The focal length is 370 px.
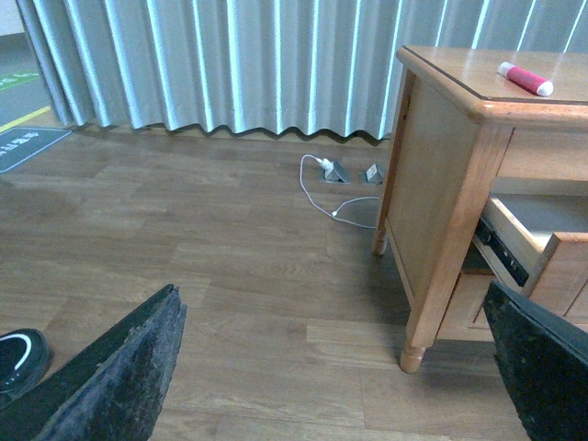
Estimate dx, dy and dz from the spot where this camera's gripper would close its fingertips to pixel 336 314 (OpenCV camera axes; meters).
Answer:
(0.087, 0.181, 0.723)

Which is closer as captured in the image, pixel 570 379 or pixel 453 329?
pixel 570 379

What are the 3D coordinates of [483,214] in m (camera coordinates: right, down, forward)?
(0.253, -0.015, 0.485)

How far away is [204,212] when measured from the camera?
3.797 ft

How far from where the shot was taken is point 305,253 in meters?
1.007

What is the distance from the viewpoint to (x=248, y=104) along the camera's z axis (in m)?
1.639

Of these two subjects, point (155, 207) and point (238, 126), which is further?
point (238, 126)

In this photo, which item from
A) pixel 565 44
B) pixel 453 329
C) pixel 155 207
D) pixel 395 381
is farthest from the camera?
pixel 565 44

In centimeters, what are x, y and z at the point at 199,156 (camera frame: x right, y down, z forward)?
(-38.5, -28.6, 150.6)

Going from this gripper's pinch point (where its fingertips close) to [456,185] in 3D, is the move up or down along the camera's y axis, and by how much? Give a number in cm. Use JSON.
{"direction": "up", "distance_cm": 7.1}

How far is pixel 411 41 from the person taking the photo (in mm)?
1430

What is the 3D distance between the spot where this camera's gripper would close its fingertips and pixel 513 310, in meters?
0.044

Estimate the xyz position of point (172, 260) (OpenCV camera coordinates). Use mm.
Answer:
(-320, 91, 966)

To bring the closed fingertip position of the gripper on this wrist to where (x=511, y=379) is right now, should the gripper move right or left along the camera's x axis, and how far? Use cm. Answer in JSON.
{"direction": "right", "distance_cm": 4.2}

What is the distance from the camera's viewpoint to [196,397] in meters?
0.651

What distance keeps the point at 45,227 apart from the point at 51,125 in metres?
0.947

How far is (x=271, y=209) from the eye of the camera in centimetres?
119.2

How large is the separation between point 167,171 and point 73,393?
1.416 metres

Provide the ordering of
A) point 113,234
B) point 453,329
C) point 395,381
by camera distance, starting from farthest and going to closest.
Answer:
point 113,234
point 395,381
point 453,329

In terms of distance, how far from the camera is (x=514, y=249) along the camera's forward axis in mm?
417

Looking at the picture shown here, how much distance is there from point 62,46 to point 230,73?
706 millimetres

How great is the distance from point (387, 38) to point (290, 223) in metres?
0.876

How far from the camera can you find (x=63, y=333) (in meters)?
0.765

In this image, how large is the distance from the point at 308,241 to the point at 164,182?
0.605m

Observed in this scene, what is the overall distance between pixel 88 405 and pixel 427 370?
0.748 meters

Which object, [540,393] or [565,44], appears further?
[565,44]

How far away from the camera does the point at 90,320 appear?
2.607 feet
